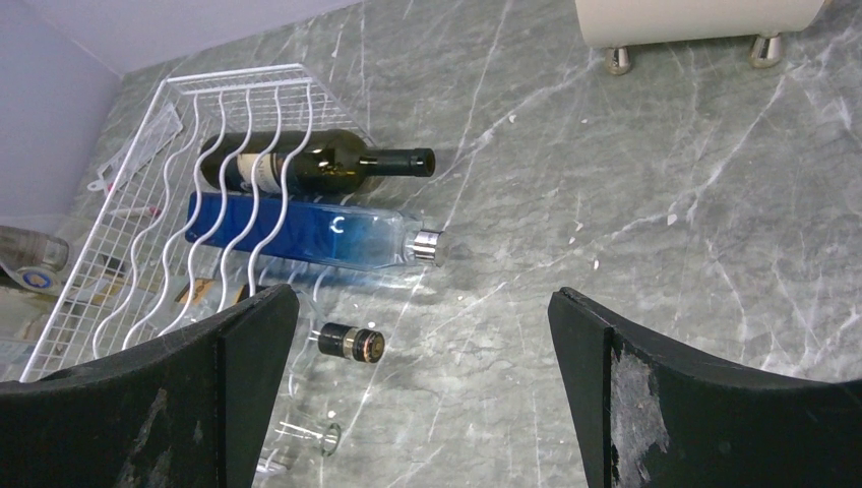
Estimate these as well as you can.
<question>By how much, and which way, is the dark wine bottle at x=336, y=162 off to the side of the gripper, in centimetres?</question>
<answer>left: 10.4</answer>
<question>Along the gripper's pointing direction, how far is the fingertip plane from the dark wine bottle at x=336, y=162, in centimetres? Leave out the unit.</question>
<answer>28.3</answer>
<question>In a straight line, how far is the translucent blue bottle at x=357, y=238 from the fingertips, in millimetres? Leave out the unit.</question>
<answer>276</answer>
